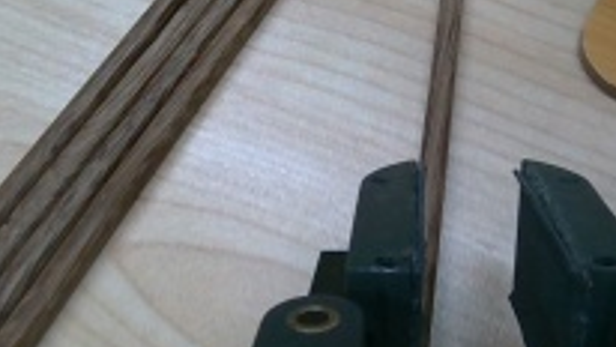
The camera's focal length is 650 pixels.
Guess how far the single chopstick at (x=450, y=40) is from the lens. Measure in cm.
14.5 centimetres
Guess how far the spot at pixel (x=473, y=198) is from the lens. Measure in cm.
13.1 centimetres
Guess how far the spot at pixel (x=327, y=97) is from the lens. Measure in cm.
14.6 centimetres
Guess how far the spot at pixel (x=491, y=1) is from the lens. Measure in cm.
14.9 centimetres
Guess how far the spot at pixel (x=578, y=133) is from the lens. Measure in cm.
13.3 centimetres
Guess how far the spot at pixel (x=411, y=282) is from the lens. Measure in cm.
7.2 centimetres
